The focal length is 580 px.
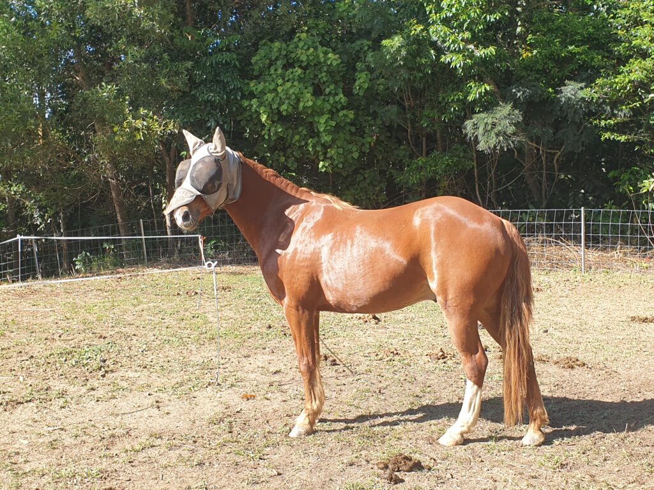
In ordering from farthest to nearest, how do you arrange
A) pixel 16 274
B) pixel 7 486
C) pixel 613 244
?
1. pixel 16 274
2. pixel 613 244
3. pixel 7 486

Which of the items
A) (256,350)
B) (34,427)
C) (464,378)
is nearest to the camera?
(34,427)

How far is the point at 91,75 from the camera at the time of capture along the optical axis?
42.2 feet

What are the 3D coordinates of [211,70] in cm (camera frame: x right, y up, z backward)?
(-248, 374, -1233)

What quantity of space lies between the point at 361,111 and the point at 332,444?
988cm

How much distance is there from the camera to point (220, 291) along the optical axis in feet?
30.4

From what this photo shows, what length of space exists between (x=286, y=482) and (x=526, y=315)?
181 centimetres

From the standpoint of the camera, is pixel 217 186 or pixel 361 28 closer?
pixel 217 186

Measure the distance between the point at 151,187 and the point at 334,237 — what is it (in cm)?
1094

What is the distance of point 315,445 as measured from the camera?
12.5 feet

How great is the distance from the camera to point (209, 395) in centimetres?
481

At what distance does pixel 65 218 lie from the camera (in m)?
14.3

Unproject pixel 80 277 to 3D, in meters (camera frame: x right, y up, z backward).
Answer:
(-4.77, -0.63, -11.16)

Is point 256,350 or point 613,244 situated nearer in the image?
point 256,350

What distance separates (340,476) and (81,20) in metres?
11.8

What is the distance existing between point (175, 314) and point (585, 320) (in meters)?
5.27

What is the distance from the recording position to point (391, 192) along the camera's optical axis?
46.5 ft

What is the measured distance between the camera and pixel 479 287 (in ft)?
11.8

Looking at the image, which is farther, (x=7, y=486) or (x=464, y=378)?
(x=464, y=378)

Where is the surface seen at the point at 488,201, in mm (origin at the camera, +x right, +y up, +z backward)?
(3866, 1049, -13805)

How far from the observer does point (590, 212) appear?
1228 cm

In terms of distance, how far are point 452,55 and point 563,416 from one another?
8.48 metres

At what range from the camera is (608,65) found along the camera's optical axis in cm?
1144
